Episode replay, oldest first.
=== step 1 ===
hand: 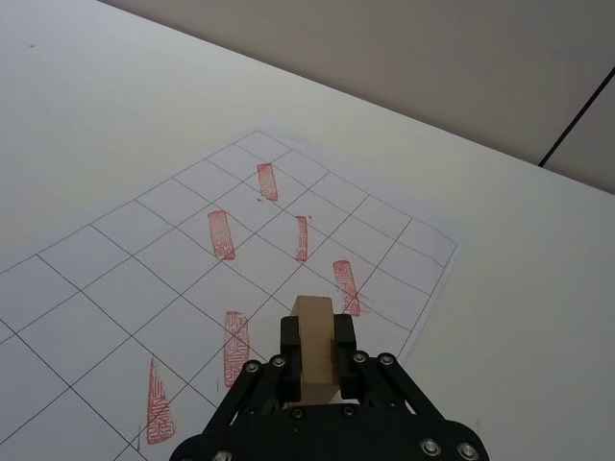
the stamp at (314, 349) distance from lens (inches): 6.3
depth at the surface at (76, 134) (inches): 11.0
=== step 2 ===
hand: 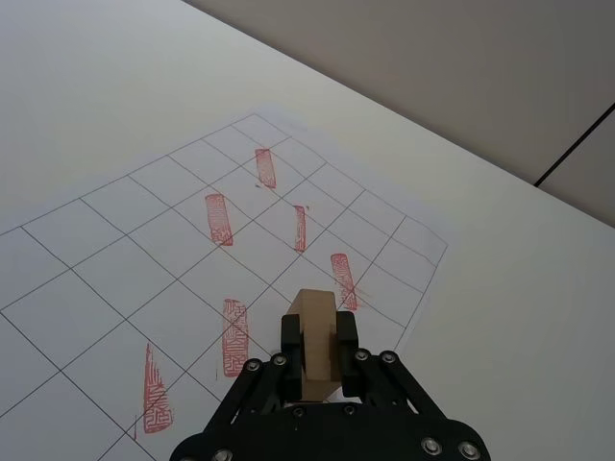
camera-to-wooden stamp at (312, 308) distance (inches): 6.7
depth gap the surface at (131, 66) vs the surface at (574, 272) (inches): 2.3
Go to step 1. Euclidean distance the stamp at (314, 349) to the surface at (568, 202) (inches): 12.3
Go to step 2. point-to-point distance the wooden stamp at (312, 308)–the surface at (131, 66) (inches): 11.1
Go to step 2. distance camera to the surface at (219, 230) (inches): 9.7
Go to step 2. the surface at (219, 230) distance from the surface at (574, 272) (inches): 9.9
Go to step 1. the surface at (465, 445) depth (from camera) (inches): 4.0
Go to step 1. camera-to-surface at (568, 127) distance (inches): 14.6
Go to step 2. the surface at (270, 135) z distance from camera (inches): 12.3
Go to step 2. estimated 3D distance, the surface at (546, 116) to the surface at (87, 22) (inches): 17.5
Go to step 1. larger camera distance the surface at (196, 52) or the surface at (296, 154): surface at (196, 52)
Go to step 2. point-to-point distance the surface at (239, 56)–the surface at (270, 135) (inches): 4.7
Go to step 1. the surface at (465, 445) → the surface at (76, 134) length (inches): 12.1
